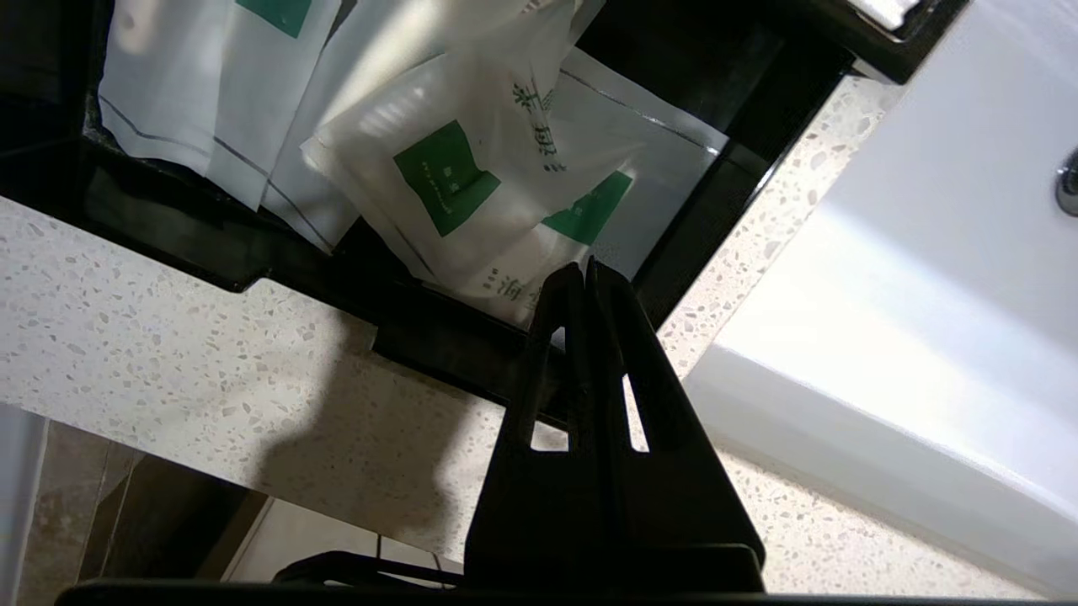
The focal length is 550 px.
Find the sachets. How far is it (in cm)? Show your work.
Pixel: (472, 185)
Edge pixels: (426, 61), (537, 223)
Apparent span = √((537 - 426)² + (223 - 61)²) = 196 px
True span ≈ 5.9 cm
Depth = focal length × true span / apparent span = 550 × 5.9 / 196 = 16.6 cm
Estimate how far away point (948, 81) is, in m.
0.34
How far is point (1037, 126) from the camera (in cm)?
36.0
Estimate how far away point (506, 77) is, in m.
0.16
